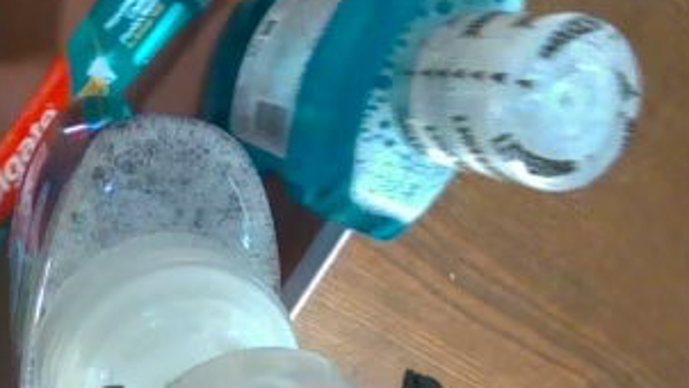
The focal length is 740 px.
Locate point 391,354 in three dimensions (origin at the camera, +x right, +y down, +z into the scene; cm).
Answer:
(2.0, 7.3, 34.9)

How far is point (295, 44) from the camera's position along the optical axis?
20.8 cm

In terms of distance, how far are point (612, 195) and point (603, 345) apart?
0.08m

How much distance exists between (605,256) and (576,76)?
0.914ft

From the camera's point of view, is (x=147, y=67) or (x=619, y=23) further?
(x=619, y=23)

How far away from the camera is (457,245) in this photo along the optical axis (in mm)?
353

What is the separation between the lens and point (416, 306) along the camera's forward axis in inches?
13.76

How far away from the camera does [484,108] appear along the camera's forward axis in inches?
5.22

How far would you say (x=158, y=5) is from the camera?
25.6 cm

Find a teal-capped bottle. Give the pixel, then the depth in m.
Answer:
(411, 90), 0.154 m

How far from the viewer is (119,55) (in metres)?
0.25

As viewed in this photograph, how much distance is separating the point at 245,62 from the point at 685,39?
246mm

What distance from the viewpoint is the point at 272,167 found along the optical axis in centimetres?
21.9

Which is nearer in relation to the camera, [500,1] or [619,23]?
[500,1]

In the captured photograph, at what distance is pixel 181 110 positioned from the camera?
280 mm

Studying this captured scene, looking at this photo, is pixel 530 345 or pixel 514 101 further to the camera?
pixel 530 345

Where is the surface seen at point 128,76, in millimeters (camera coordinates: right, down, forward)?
(-76, -42, 252)

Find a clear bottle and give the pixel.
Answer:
(149, 236)
